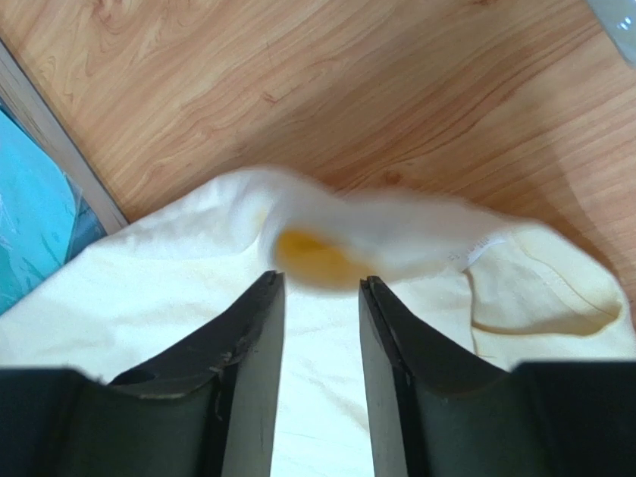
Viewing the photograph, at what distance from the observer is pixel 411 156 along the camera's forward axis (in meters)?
0.255

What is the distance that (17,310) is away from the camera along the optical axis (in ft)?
1.566

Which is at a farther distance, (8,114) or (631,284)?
(8,114)

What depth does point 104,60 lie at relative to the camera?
1.054ft

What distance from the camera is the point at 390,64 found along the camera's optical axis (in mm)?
239

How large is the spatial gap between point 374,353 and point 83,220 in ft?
1.060

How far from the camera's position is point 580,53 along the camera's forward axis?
202 mm

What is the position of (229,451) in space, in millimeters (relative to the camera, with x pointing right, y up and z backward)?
(-14, -33, -77)

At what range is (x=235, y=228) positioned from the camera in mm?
315

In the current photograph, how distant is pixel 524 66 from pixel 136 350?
1.302 ft

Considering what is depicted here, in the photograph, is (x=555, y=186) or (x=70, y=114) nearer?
(x=555, y=186)

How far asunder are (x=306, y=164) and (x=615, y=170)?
0.157m

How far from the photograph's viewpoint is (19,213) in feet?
1.343

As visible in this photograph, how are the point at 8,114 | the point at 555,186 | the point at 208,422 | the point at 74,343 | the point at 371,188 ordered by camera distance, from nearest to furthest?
the point at 208,422 → the point at 555,186 → the point at 371,188 → the point at 8,114 → the point at 74,343

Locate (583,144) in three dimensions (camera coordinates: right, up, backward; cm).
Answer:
(11.9, 4.2, -21.6)

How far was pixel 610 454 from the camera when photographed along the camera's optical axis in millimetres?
31

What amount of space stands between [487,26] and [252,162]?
0.505ft

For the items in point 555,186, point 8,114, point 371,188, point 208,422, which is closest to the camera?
point 208,422

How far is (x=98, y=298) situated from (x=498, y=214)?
0.351 meters

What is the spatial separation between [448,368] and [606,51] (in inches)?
7.19

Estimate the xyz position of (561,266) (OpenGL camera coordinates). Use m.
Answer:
(0.122, -0.014, -0.243)

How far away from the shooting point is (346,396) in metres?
0.355

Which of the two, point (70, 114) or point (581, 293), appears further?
point (70, 114)
